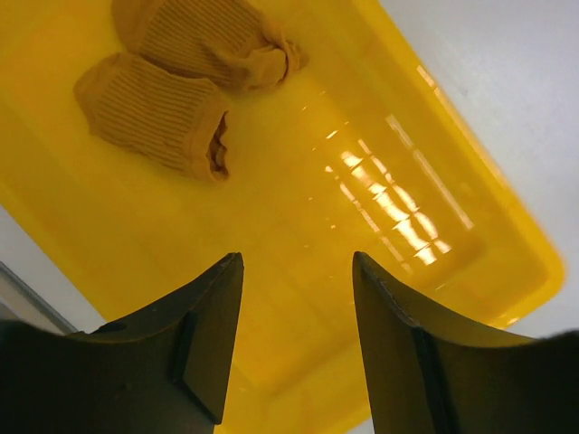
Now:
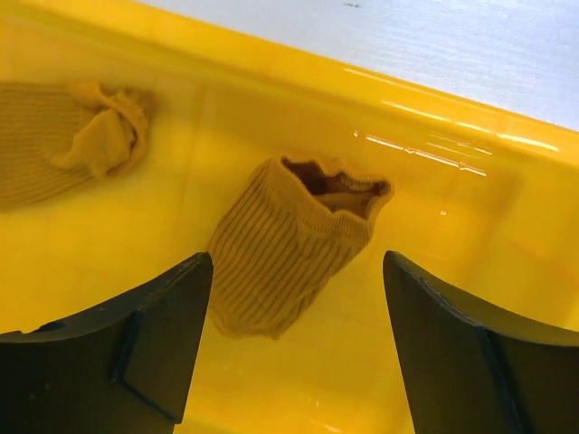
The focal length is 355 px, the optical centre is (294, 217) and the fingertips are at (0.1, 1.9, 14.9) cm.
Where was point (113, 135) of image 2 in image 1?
[277, 69]
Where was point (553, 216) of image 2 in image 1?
[497, 276]
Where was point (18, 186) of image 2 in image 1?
[167, 49]
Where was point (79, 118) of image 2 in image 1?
[247, 38]
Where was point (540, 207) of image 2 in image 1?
[491, 269]
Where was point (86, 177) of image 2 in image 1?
[226, 78]
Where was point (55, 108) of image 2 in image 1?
[238, 22]
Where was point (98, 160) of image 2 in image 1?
[257, 77]
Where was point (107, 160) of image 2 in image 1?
[259, 80]
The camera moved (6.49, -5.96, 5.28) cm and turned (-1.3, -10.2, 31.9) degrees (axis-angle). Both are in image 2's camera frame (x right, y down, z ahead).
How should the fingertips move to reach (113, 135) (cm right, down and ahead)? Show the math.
Match in image 1: (277, 69)
Lens distortion: small
Corrected for the turn = (277, 69) rotated by (1.3, 10.2, -31.9) degrees = (259, 76)
Shift in x = 259 − 113 = 146 px
Pixels from centre = 259 − 294 = -35 px
Depth = (focal length × move right − pixels from centre × move ahead) ÷ shift = (355 × 6.49 − (-35) × 5.28) ÷ 146 = (2303.95 − (-184.8)) ÷ 146 = 2488.75 ÷ 146 = 17.0 cm
Right of the camera ≈ -8.8 cm
Down from the camera ≈ -4.0 cm
From the fingertips = (right, down, depth) − fingertips = (-8.8, -4.0, 17.0) − (0.1, 1.9, 14.9) = (-8.9, -5.9, 2.1) cm
Between the fingers? no
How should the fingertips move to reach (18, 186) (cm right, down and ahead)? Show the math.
Match in image 1: (167, 49)
Lens distortion: small
Corrected for the turn = (167, 49) rotated by (1.3, 10.2, -31.9) degrees = (165, 122)
Shift in x = 165 − 18 = 147 px
Pixels from centre = 165 − 294 = -129 px
Depth = (focal length × move right − pixels from centre × move ahead) ÷ shift = (355 × 6.49 − (-129) × 5.28) ÷ 147 = (2303.95 − (-681.12)) ÷ 147 = 2985.07 ÷ 147 = 20.3 cm
Right of the camera ≈ -16.0 cm
Down from the camera ≈ -1.8 cm
From the fingertips = (right, down, depth) − fingertips = (-16.0, -1.8, 20.3) − (0.1, 1.9, 14.9) = (-16.1, -3.7, 5.4) cm
Between the fingers? no
